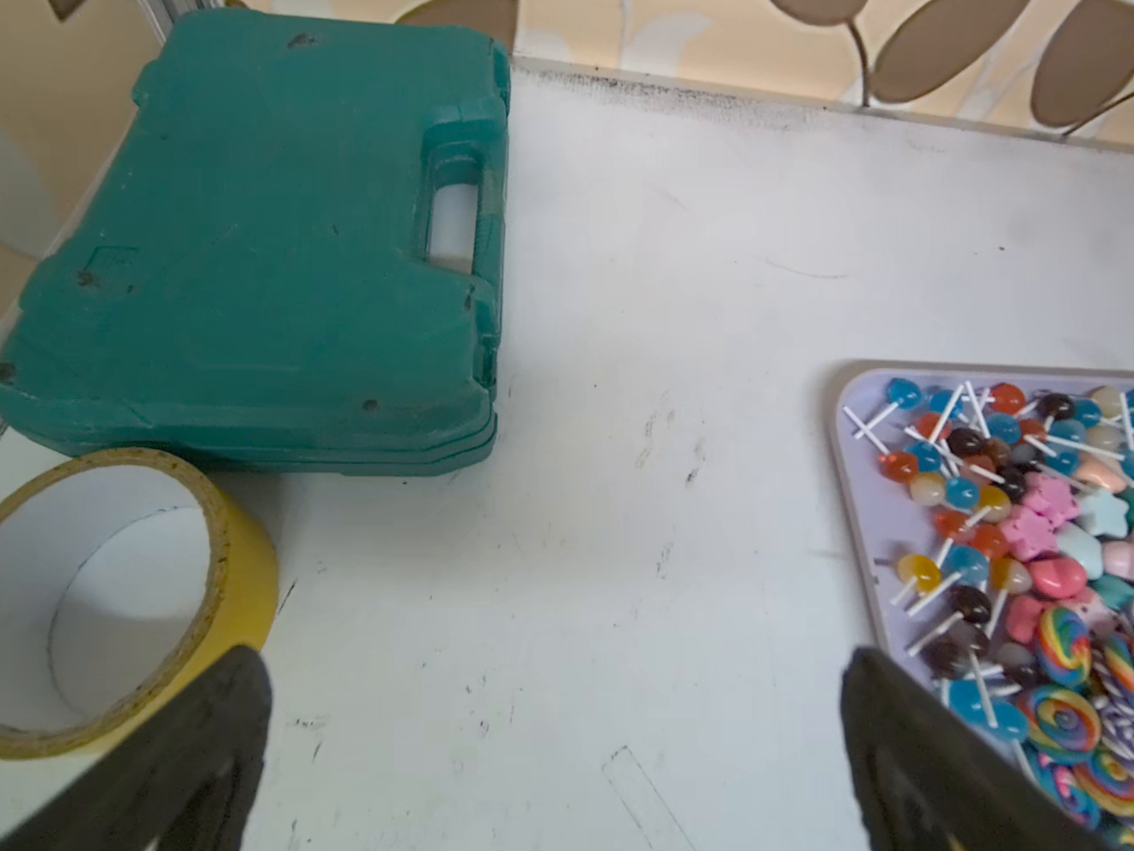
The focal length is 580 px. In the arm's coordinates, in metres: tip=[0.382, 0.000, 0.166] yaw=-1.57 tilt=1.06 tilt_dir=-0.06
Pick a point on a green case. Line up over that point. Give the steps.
Green case: pixel (241, 327)
Where the gripper would land: (515, 726)
Offset right in the image ≈ -0.118 m
Offset up in the image ≈ 0.126 m
Image right, in the arm's axes = (cos(yaw), sin(yaw)) = (cos(-1.57), sin(-1.57)) = (0.001, -1.000)
Image up, in the arm's axes = (-sin(yaw), cos(yaw)) = (1.000, 0.001)
Move = offset right × image right + offset up × image up = -0.118 × (0.001, -1.000) + 0.126 × (1.000, 0.001) = (0.126, 0.118) m
Target = tip + move = (0.382, 0.000) + (0.126, 0.118) = (0.508, 0.118) m
Length of the move = √(0.126² + 0.118²) = 0.173 m
Lined up before moving (within 0.02 m)? 0.173 ≥ 0.02, so no
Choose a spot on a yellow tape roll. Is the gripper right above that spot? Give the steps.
Yellow tape roll: pixel (1, 707)
Where the gripper would land: (515, 726)
Offset right in the image ≈ -0.167 m
Offset up in the image ≈ 0.003 m
Image right, in the arm's axes = (cos(yaw), sin(yaw)) = (cos(-1.57), sin(-1.57)) = (0.001, -1.000)
Image up, in the arm's axes = (-sin(yaw), cos(yaw)) = (1.000, 0.001)
Move = offset right × image right + offset up × image up = -0.167 × (0.001, -1.000) + 0.003 × (1.000, 0.001) = (0.003, 0.167) m
Target = tip + move = (0.382, 0.000) + (0.003, 0.167) = (0.385, 0.167) m
Length of the move = √(0.003² + 0.167²) = 0.167 m
Lined up (within 0.02 m)? 0.167 ≥ 0.02, so no
